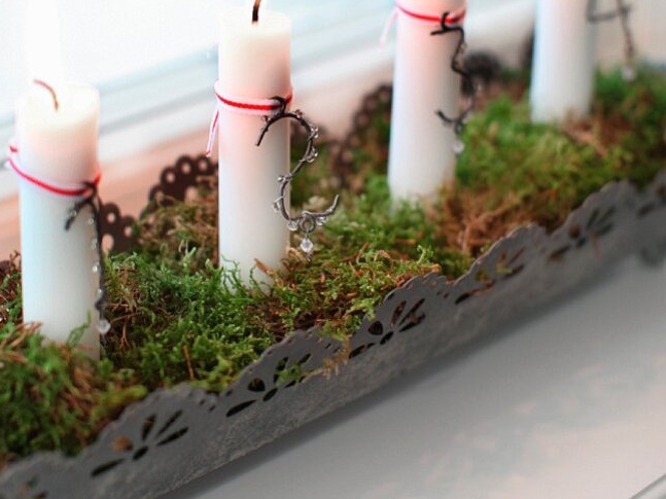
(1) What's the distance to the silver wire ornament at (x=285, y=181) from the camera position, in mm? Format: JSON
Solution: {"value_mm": 643}
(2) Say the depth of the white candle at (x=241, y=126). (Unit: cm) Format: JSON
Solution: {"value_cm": 63.5}
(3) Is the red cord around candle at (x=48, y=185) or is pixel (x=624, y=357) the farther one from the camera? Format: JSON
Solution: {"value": "pixel (x=624, y=357)"}
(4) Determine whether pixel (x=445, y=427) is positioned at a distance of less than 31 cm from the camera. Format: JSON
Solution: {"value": false}
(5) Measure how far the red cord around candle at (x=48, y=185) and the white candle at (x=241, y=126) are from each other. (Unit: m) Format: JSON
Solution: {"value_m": 0.071}
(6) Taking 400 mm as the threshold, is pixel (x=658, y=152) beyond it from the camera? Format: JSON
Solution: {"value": true}
